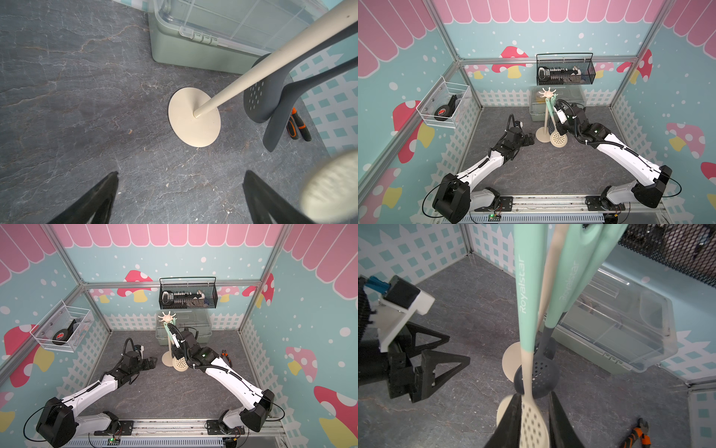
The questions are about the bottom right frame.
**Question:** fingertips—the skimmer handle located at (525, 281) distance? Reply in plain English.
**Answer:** 83 mm from the fingertips.

